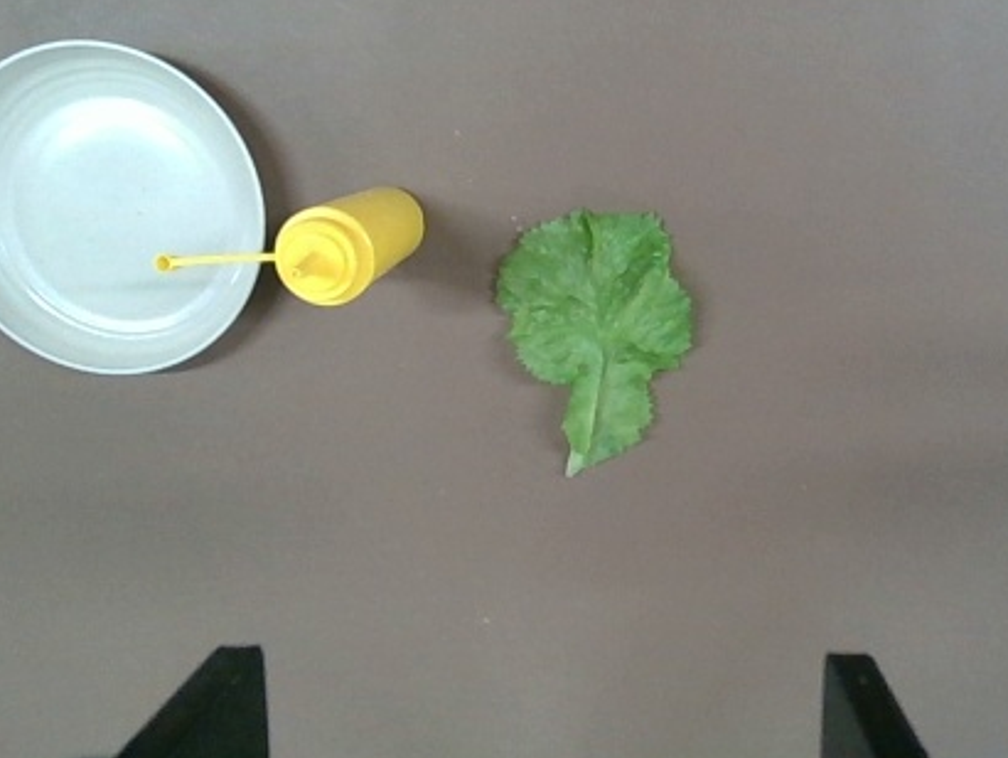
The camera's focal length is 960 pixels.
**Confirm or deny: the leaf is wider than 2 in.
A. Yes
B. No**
A. Yes

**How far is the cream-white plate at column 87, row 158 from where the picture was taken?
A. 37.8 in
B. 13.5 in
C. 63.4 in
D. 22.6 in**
D. 22.6 in

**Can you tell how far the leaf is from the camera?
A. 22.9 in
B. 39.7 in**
A. 22.9 in

